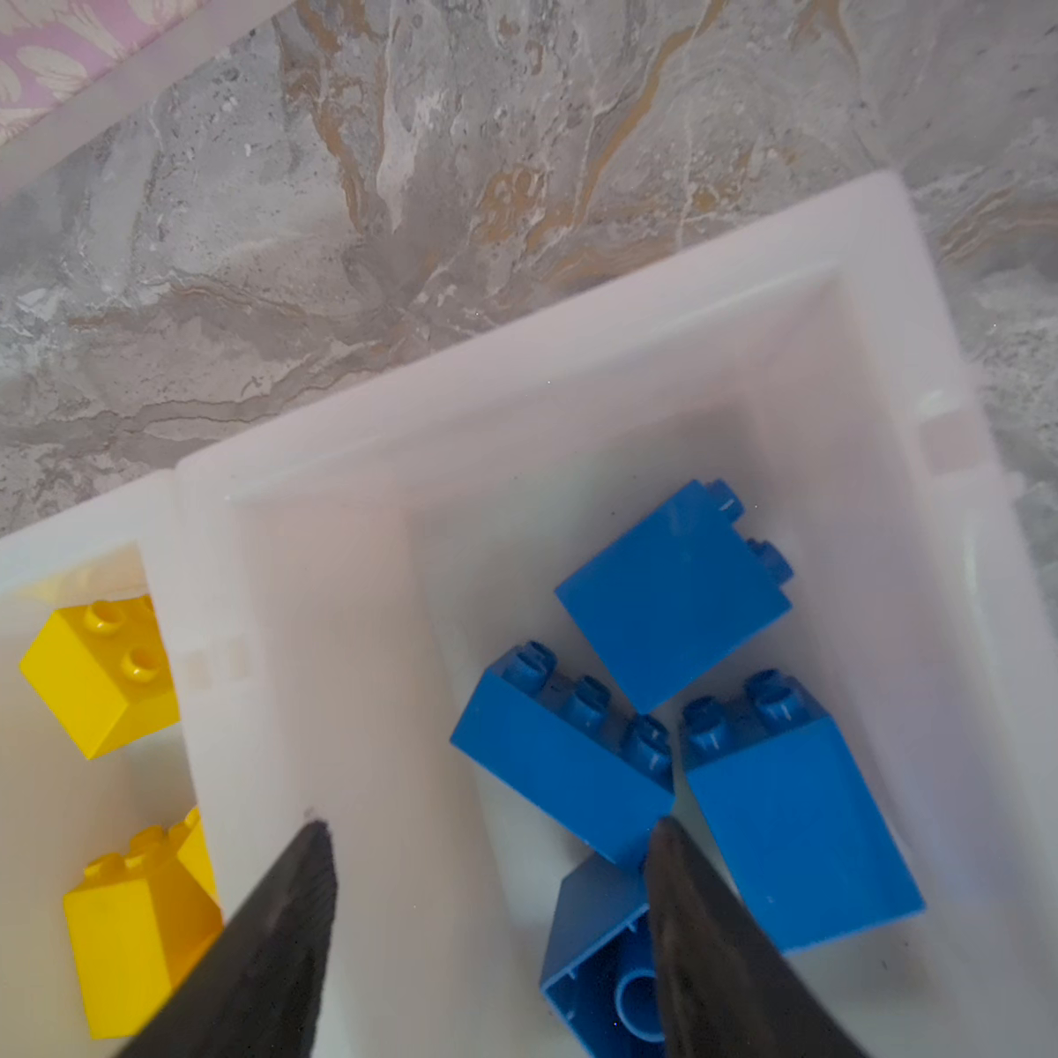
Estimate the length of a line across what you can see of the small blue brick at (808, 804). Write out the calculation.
True size: about 3.1 cm
Endpoints: (719, 849), (862, 778)
Apparent size = sqrt((862 - 719)^2 + (849 - 778)^2) = 160 px
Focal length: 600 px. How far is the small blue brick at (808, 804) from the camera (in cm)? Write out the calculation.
Depth = focal length * true size / apparent size = 600 * 3.1 / 160 = 11.6 cm
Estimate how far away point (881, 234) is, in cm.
7.8
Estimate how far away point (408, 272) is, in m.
0.180
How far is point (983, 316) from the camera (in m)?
0.141
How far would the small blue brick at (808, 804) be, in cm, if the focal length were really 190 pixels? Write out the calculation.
Depth = focal length * true size / apparent size = 190 * 3.1 / 160 = 3.7 cm
